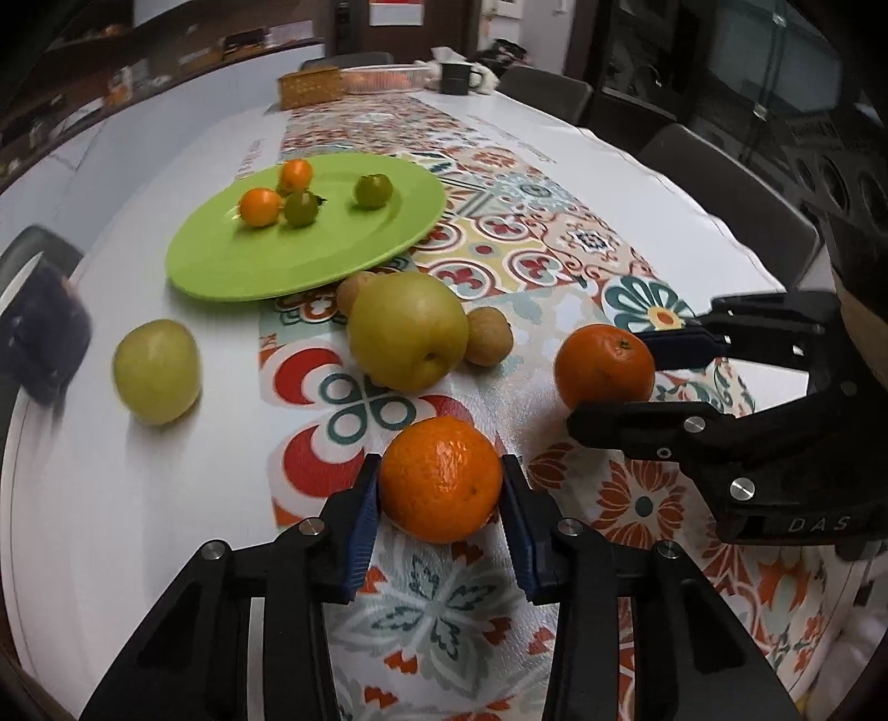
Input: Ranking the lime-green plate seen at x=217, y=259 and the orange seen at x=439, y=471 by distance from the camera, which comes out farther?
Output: The lime-green plate is further.
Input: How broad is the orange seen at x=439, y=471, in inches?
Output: Maybe 1.5 inches.
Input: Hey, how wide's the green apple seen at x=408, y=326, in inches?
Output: My estimate is 1.8 inches.
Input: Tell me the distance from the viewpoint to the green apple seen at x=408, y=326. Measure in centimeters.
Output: The camera is 12.2 centimeters from the green apple seen at x=408, y=326.
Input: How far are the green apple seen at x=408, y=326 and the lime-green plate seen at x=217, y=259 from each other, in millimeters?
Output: It's about 174 millimeters.
